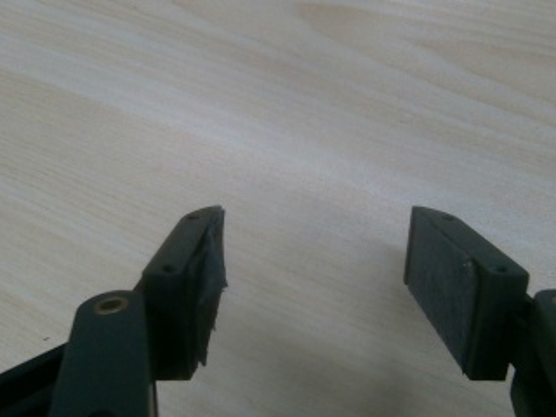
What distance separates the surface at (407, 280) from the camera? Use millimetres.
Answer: Close to 118 mm.
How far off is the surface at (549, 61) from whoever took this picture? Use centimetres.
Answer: I'd estimate 12.7 cm.
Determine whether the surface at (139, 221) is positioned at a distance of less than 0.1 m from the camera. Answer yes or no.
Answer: No
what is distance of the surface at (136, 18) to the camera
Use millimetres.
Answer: I'd estimate 165 mm.
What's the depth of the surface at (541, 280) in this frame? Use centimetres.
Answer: The camera is 11.2 cm from the surface at (541, 280).
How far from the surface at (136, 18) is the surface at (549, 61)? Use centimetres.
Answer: Estimated: 16.3 cm.
